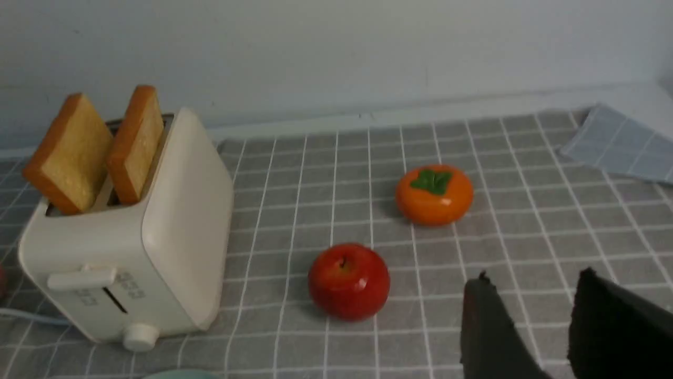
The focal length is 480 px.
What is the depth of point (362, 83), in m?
0.717
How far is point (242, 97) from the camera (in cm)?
73.9
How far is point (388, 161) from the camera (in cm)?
64.8
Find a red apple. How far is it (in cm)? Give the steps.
Pixel: (349, 282)
Edge pixels: (312, 263), (386, 300)
Size in pixels = √((386 - 312)² + (300 - 263)²) = 83 px
Physical size ≈ 7.8 cm
Depth = focal length · physical size / size in pixels = 480 · 7.8 / 83 = 45.1 cm
